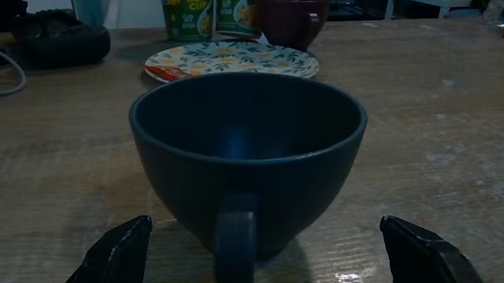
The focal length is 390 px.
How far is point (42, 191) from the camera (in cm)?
23.5
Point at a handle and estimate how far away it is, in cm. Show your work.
Position in the image: (235, 221)
Edges: (215, 240), (255, 241)
Apparent span = √((255 - 215)² + (241 - 240)²) = 40 px
Actual span ≈ 1.2 cm
Depth = focal length · actual span / apparent span = 390 · 1.2 / 40 = 11.7 cm
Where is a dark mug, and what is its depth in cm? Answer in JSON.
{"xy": [247, 153], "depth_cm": 21.2}
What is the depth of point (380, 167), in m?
0.261
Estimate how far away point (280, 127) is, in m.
0.206
